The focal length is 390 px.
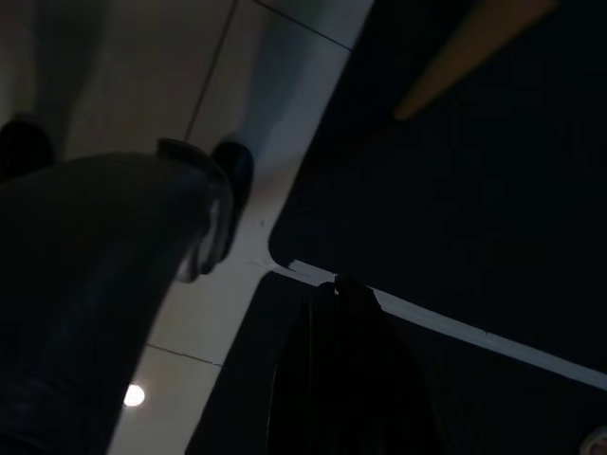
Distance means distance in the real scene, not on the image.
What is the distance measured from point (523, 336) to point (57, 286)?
85.9cm

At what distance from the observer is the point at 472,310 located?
2.385ft

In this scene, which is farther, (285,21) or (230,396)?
(230,396)

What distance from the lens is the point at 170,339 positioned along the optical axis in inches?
26.23

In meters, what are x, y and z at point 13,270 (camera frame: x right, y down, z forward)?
(-0.084, 0.015, 0.112)

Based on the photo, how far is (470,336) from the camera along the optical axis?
744mm

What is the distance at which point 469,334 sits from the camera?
742 millimetres

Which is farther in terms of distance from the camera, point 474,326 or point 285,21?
point 474,326

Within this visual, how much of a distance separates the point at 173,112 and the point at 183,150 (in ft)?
1.195

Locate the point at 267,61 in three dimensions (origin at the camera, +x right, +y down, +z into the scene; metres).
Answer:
(-0.049, -0.235, 0.568)

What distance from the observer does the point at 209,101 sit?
1.884 ft

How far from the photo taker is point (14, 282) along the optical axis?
10.9cm

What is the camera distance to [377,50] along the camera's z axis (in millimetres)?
579

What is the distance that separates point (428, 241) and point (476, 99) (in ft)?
0.812

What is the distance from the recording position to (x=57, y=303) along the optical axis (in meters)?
0.108

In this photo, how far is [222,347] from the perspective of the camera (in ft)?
2.233

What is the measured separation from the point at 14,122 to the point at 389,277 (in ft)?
2.086

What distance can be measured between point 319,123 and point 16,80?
1.431 feet

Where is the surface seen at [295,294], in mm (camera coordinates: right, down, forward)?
(-10, 131, 669)

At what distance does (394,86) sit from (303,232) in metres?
0.273
